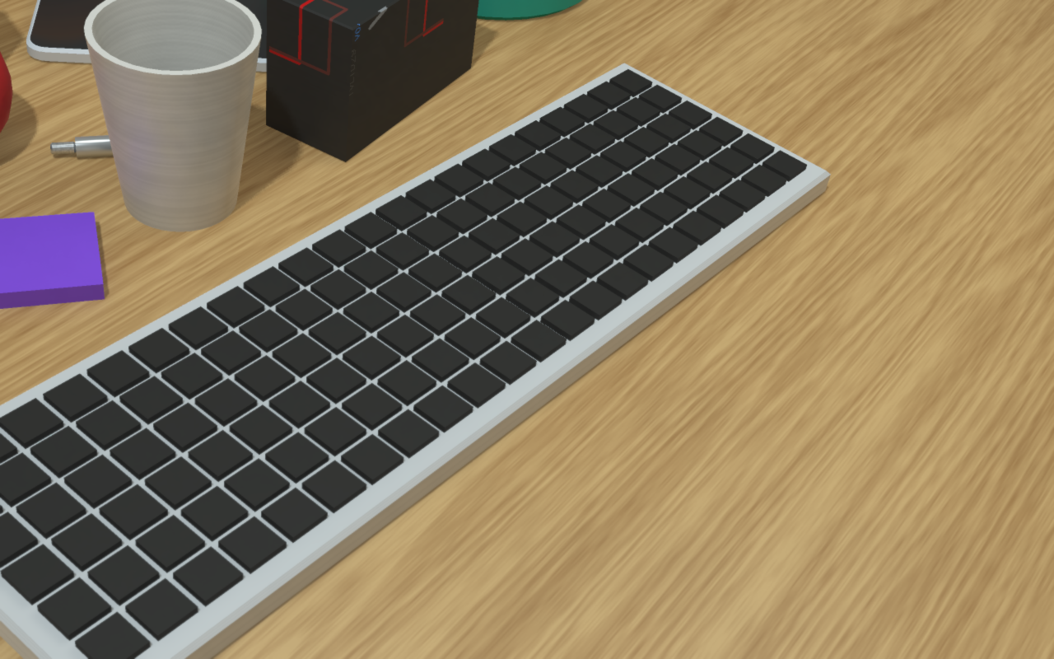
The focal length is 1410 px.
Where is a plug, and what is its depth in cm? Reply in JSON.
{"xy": [84, 147], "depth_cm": 63.9}
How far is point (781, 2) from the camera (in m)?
0.85
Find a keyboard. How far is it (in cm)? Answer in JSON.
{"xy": [361, 369], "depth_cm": 54.1}
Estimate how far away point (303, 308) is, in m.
0.56
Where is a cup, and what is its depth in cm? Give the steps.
Location: (175, 112)
Edge pixels: (104, 115), (249, 115)
Size in the image = 249 − 104 = 145 px
Actual size ≈ 5.8 cm
Distance from the camera = focal length × actual size / size in the image = 1410 × 5.8 / 145 = 56.4 cm
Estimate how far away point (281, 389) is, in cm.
53.0
